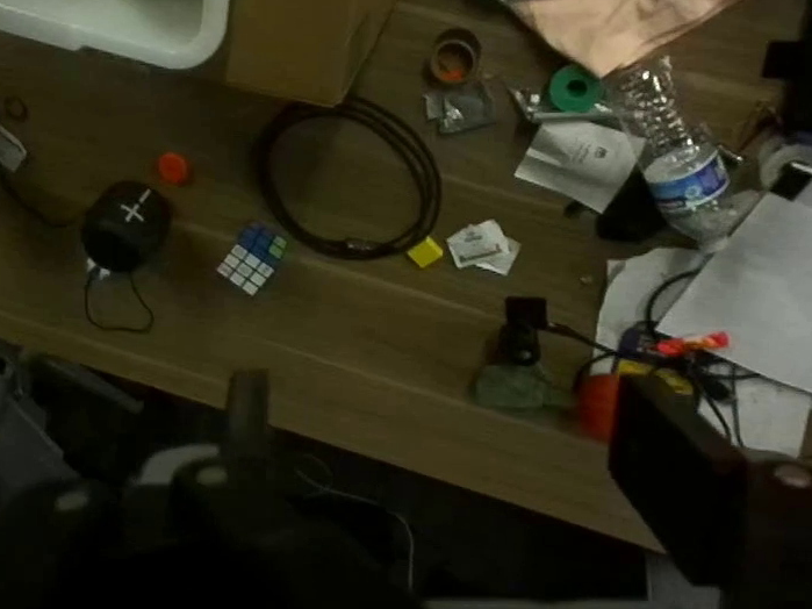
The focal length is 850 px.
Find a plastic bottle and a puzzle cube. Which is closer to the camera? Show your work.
Plastic bottle: pixel (685, 179), depth: about 78.2 cm
Puzzle cube: pixel (252, 258), depth: about 103.3 cm
Compare the depths: 78.2 < 103.3
Closer to the camera: plastic bottle
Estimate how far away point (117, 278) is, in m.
1.18
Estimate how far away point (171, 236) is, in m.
1.10
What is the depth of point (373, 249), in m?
1.02
